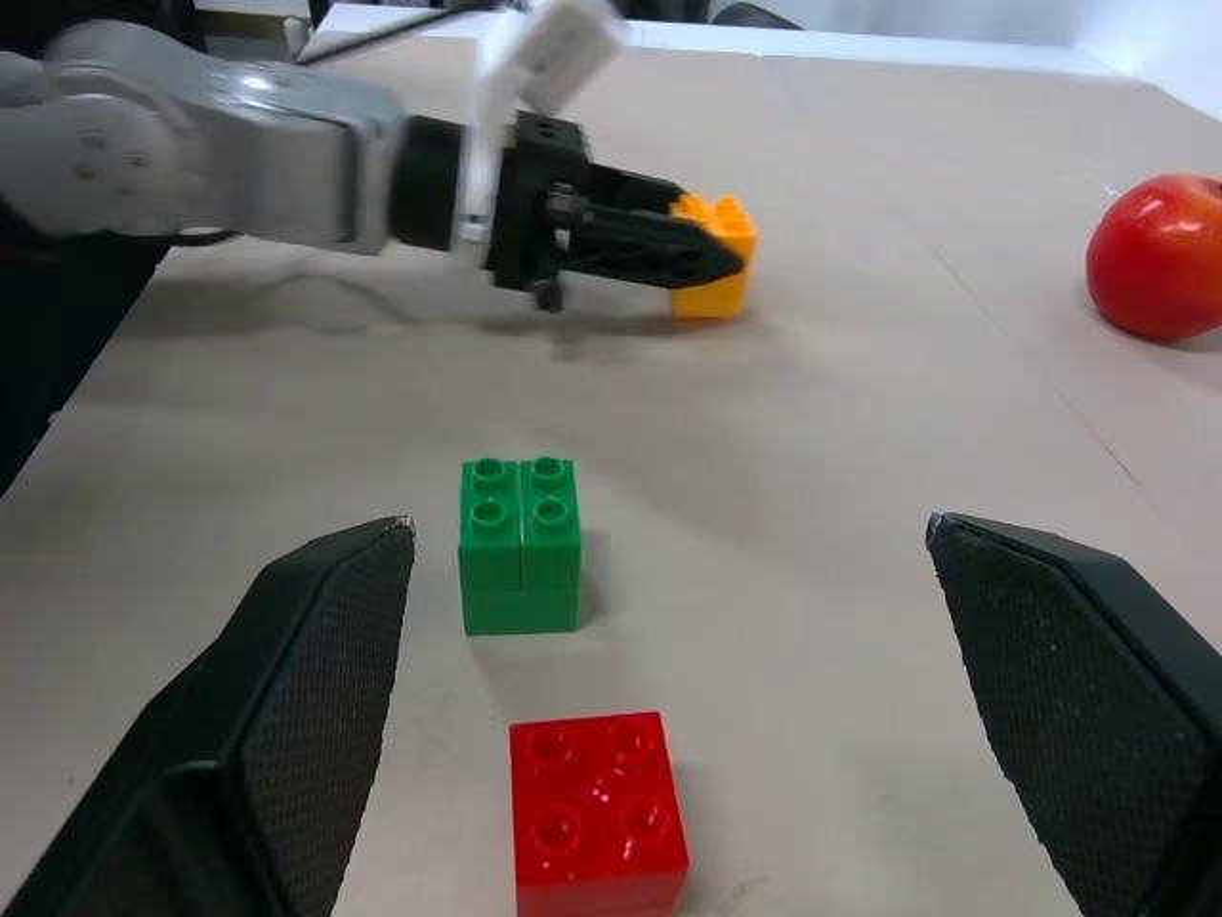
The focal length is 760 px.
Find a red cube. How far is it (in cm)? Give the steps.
Location: (594, 809)
Edges: (512, 821), (679, 812)
Size in pixels = √((679 − 512)² + (821 − 812)²) = 167 px
Physical size ≈ 3.5 cm
Distance = focal length × physical size ÷ size in pixels = 760 × 3.5 ÷ 167 = 15.9 cm
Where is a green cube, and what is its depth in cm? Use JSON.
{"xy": [510, 543], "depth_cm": 19.8}
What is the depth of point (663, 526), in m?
0.256
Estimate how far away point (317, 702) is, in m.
0.070
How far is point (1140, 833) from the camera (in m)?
0.064
